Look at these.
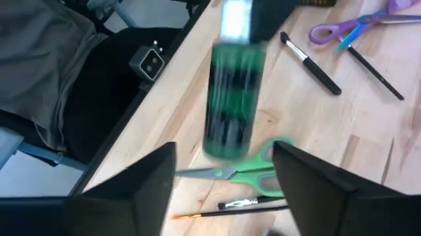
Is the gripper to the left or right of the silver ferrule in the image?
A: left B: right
A
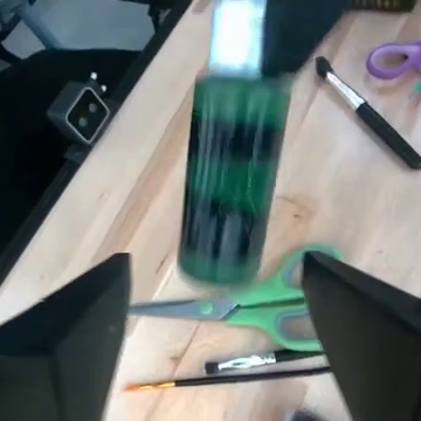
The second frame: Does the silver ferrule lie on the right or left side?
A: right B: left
A
